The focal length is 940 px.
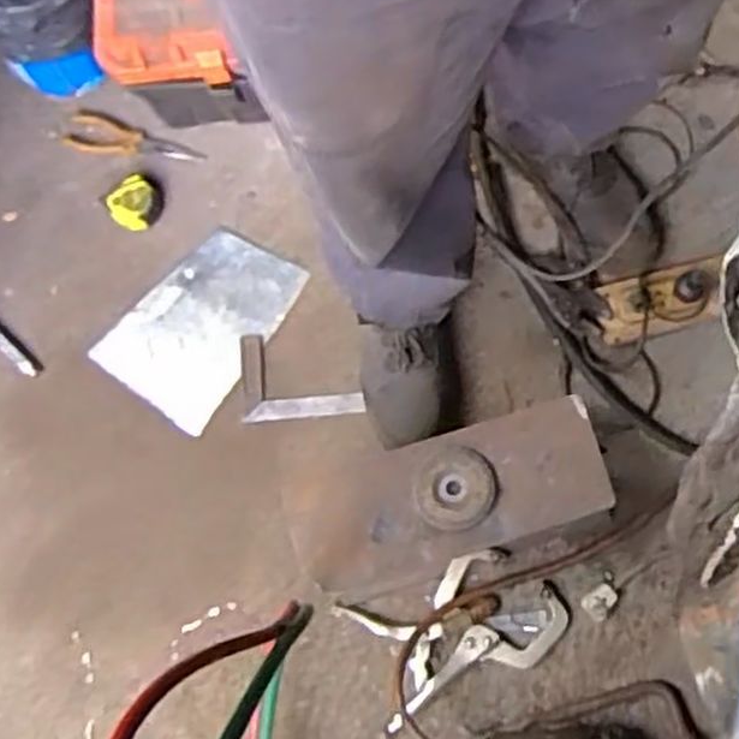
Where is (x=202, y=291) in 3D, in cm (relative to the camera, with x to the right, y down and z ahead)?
(-22.7, -10.8, 134.8)

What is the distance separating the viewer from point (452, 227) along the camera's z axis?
35.61 inches

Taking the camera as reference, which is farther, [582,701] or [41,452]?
[41,452]

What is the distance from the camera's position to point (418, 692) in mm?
1143

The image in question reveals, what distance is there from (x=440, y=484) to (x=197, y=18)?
68.3 centimetres

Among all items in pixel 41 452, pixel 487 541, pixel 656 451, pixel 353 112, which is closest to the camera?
pixel 353 112

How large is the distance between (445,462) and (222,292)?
512mm

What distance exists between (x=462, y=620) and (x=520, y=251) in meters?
0.495

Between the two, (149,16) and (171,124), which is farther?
(171,124)

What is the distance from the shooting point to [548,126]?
1.064m

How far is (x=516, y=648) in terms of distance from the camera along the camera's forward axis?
1.151 m

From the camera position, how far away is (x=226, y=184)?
138.1 centimetres

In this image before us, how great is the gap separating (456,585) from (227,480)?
1.090 feet

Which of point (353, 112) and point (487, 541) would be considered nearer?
point (353, 112)

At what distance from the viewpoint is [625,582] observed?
45.15 inches

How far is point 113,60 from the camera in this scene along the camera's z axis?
1246 mm

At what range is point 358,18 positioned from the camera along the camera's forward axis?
0.569m

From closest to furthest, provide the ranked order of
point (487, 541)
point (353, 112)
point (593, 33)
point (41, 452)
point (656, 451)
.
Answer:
point (353, 112) → point (593, 33) → point (487, 541) → point (656, 451) → point (41, 452)

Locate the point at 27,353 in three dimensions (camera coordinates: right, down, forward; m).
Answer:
(-0.460, -0.021, 1.356)

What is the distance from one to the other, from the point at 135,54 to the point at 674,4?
74.5cm

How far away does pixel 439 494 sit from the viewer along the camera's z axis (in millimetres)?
948

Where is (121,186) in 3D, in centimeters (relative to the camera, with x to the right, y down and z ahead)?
(-33.7, -25.3, 136.0)

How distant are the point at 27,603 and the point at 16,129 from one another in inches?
26.94
